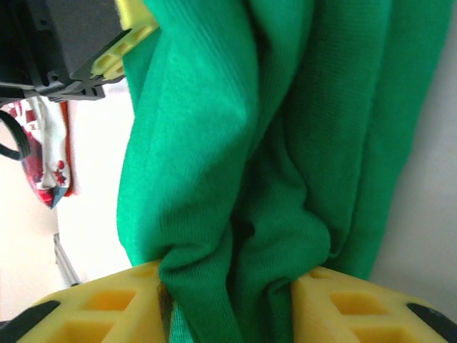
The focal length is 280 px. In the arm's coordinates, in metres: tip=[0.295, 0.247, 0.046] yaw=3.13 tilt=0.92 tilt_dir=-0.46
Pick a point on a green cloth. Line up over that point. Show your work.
Green cloth: pixel (276, 107)
Where the gripper would land: (295, 247)
Gap right in the picture ≈ 0.021 m, after correcting for the viewing angle (in raw pixels, the point is left of the landing spot)
Gap up in the picture ≈ 0.052 m
Picture right, in the arm's axes = (cos(yaw), sin(yaw)) = (cos(3.13), sin(3.13)) = (-1.000, 0.012)
Picture up, in the arm's axes = (-sin(yaw), cos(yaw)) = (-0.012, -1.000)
Move = gap right × picture right + gap up × picture up = 0.021 × (-1.000, 0.012) + 0.052 × (-0.012, -1.000) = (-0.022, -0.052) m
Target = tip + move = (0.295, 0.247) + (-0.022, -0.052) = (0.273, 0.195) m
Distance to move = √((-0.022)² + (-0.052)²) = 0.056 m
Lined up before the move (within 0.02 m)? 0.056 ≥ 0.02, so no
